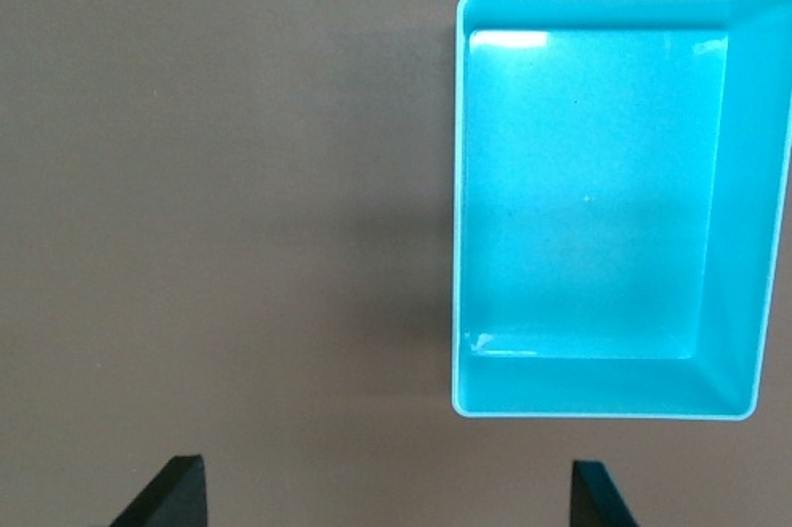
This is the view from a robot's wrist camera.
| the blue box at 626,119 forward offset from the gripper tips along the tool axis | 384 millimeters. |
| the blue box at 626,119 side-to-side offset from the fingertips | Right: 178 millimeters. |
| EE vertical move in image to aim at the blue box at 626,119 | Up. |
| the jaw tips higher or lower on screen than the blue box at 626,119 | Lower. |
